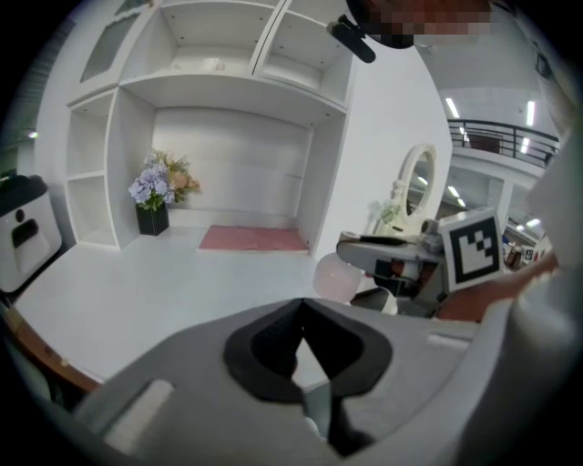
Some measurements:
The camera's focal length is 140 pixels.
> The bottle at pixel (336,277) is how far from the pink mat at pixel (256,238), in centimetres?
I get 39.0 cm.
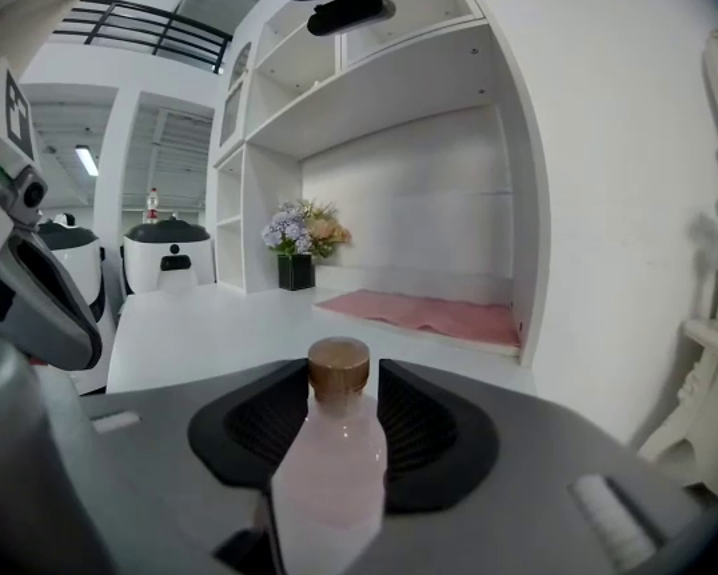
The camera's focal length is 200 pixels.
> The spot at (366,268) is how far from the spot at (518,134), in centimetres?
I get 46.6 cm.
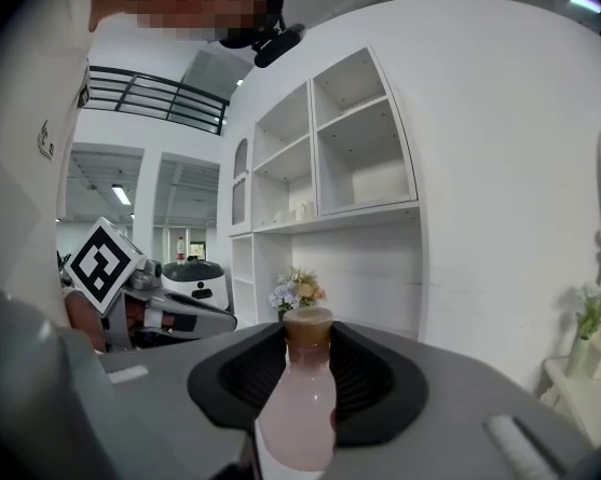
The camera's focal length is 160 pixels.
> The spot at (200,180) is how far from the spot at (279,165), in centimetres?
I get 257.7 cm.
